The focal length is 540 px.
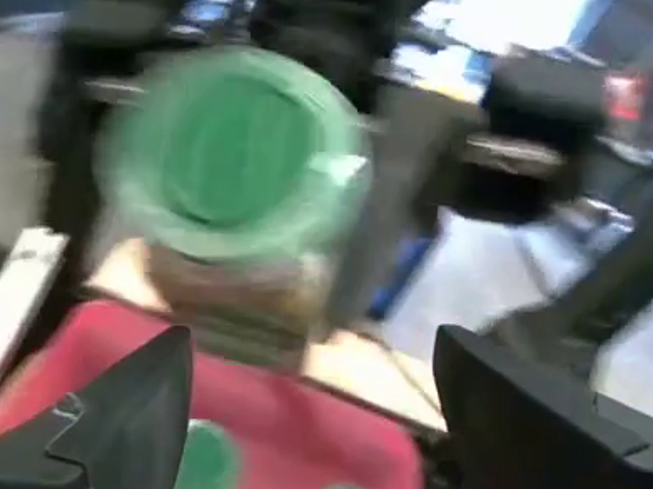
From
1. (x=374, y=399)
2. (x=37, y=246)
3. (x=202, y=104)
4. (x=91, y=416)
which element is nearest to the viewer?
(x=91, y=416)

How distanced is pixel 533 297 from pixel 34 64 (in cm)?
302.8

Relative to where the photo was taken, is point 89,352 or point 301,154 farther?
point 89,352

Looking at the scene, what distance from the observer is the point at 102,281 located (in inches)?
15.24

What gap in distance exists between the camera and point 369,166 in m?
0.17

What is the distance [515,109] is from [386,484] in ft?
0.97

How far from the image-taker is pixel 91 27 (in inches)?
7.18

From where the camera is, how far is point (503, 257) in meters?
3.58

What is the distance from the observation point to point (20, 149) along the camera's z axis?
2121 millimetres

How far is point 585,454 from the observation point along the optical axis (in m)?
0.07

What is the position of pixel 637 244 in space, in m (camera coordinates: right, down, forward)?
(0.198, 0.000, 0.368)

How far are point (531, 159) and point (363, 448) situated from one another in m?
0.29

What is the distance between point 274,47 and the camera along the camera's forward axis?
0.636ft

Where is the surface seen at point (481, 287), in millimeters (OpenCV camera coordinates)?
(847, 243, 3086)

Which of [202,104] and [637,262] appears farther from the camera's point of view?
[637,262]

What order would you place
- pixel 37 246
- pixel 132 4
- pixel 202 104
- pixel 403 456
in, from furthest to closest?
pixel 403 456 → pixel 37 246 → pixel 132 4 → pixel 202 104

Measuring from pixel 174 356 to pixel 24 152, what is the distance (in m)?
2.39

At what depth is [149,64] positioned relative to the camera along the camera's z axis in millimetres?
184

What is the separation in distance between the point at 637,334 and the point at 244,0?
386.7cm

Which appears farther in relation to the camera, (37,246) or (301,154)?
(37,246)

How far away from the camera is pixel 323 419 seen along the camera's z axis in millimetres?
409

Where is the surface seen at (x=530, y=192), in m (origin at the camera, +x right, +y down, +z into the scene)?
(0.071, -0.018, 0.199)

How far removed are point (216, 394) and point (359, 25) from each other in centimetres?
29.5
